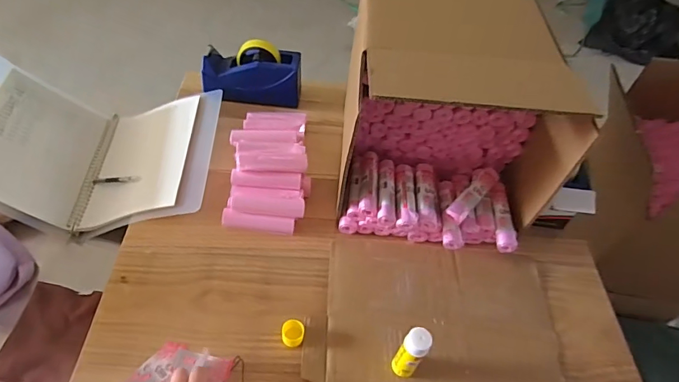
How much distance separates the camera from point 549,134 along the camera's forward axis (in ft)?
2.284

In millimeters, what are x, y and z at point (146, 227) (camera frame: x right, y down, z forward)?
(-320, 60, 702)

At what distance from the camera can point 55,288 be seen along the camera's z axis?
2.207 ft

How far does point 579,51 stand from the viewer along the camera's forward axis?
2.132 m

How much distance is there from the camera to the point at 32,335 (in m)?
0.628

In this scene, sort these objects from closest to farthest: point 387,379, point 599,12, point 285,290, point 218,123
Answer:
point 387,379
point 285,290
point 218,123
point 599,12

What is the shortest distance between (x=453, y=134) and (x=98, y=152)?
2.256 ft

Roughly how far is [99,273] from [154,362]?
25.0 cm

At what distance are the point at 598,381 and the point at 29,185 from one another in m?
0.958

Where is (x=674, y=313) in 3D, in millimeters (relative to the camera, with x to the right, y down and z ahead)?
(696, 259, 998)

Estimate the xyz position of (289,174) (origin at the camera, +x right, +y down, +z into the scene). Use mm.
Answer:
(-87, -27, 741)

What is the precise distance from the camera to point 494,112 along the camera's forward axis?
28.27 inches

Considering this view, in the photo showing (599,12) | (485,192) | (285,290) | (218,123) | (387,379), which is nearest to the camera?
(387,379)

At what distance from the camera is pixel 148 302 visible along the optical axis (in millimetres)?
628

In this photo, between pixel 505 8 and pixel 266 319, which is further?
pixel 505 8

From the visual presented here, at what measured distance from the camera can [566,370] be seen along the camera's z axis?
65.1cm

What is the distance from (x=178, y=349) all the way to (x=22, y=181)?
0.443 meters

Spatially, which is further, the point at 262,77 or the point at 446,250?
the point at 262,77

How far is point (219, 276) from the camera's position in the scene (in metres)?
0.668

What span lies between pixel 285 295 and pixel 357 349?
5.18 inches

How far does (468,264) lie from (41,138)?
0.806 m

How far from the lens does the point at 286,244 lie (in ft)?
2.352

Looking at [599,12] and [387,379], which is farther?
[599,12]
